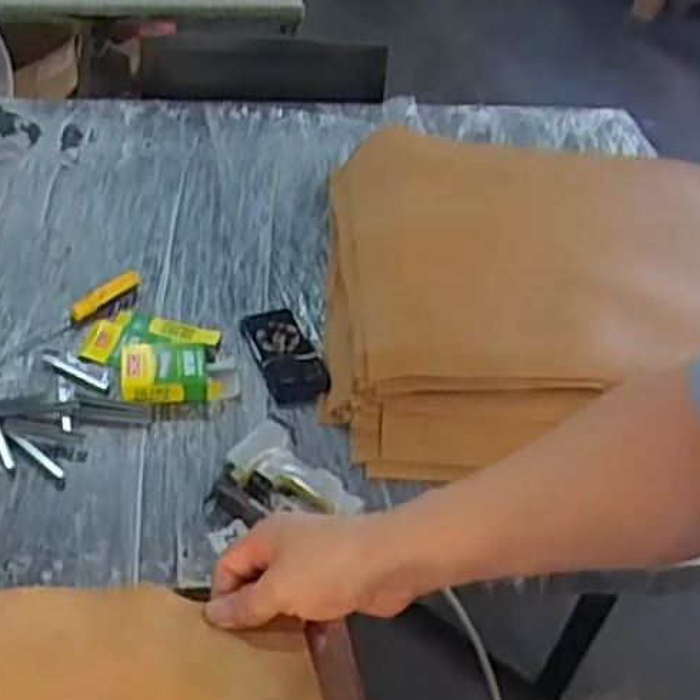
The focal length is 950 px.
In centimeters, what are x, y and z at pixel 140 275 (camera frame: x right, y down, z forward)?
(-30.3, -10.9, 136.3)

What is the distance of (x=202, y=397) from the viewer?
121.8cm

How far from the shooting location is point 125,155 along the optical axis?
1.620 m

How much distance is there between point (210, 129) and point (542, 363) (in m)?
0.813

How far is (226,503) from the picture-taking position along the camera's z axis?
1089mm

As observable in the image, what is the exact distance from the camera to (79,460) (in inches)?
43.91

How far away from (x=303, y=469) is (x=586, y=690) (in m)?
0.870

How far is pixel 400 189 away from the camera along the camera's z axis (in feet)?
4.484

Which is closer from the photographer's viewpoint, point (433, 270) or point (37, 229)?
point (433, 270)

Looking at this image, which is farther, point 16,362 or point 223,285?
point 223,285

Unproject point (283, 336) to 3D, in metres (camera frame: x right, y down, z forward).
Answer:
(-0.091, -0.019, 1.299)

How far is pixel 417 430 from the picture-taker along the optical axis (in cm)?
120.4

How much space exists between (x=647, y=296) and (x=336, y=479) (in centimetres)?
55.3

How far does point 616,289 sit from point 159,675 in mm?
990

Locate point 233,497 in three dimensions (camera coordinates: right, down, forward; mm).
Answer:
(-135, 171, 1094)

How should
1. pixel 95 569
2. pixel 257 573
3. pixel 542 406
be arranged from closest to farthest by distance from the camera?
1. pixel 257 573
2. pixel 95 569
3. pixel 542 406

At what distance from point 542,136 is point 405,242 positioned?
24.68 inches

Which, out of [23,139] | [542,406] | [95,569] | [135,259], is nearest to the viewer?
[95,569]

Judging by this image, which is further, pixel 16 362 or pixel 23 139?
pixel 23 139

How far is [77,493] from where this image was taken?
108.5cm

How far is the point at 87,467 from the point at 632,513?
2.517 feet

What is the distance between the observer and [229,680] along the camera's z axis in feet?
1.879

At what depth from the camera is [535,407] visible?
3.972 ft
